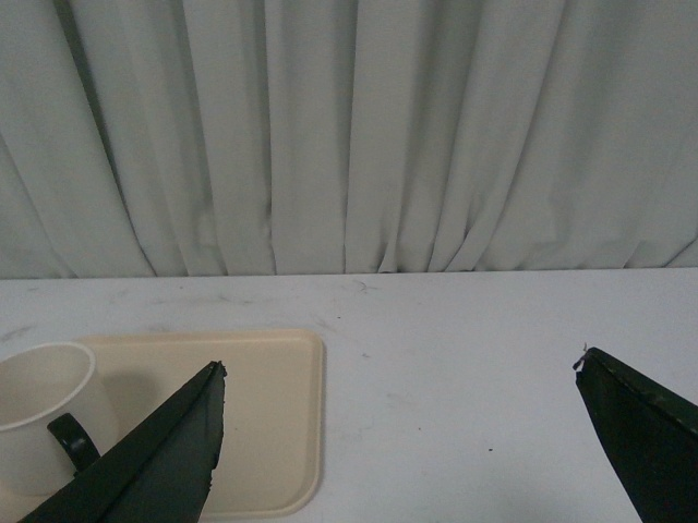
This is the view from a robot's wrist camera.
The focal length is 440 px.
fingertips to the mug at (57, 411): 31.7 cm
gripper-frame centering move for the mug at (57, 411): 22.1 cm left, then 17.8 cm down
